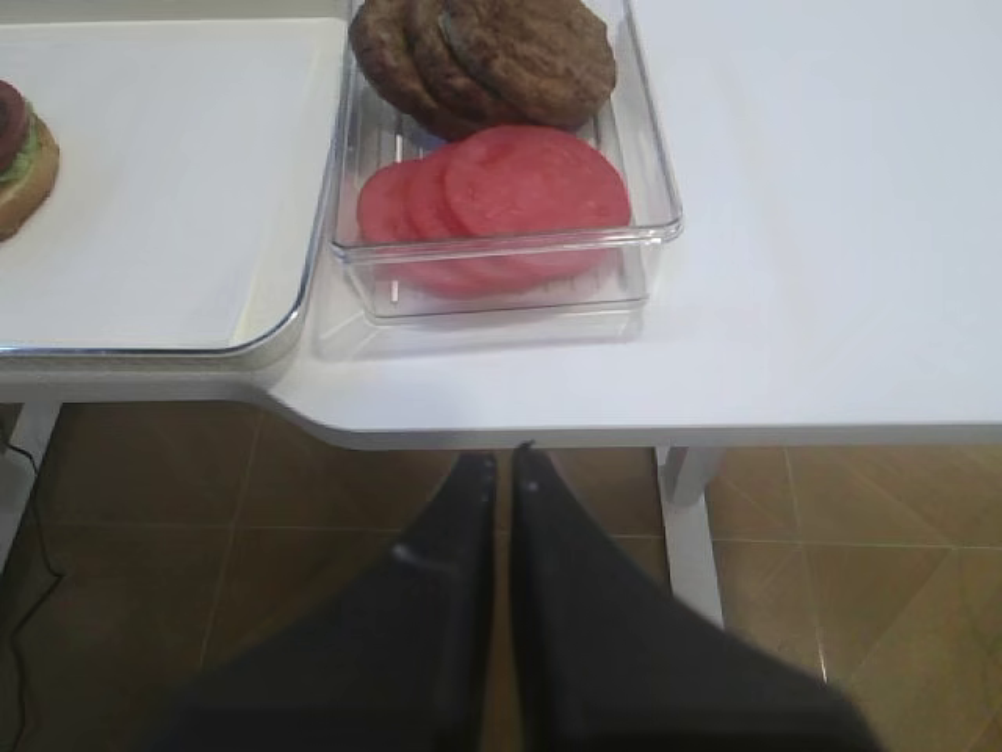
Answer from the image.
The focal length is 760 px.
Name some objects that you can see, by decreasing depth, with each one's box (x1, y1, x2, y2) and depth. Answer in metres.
clear plastic container: [332, 0, 683, 323]; 0.377 m
white tray: [0, 0, 344, 356]; 0.361 m
brown burger patty: [443, 0, 617, 127]; 0.357 m
sandwich: [0, 80, 59, 241]; 0.357 m
red tomato slice: [0, 80, 30, 172]; 0.351 m
brown burger patty: [349, 0, 479, 139]; 0.341 m
brown burger patty: [407, 0, 526, 127]; 0.339 m
red tomato slice: [445, 125, 631, 237]; 0.330 m
red tomato slice: [357, 161, 421, 243]; 0.323 m
red tomato slice: [407, 144, 468, 240]; 0.321 m

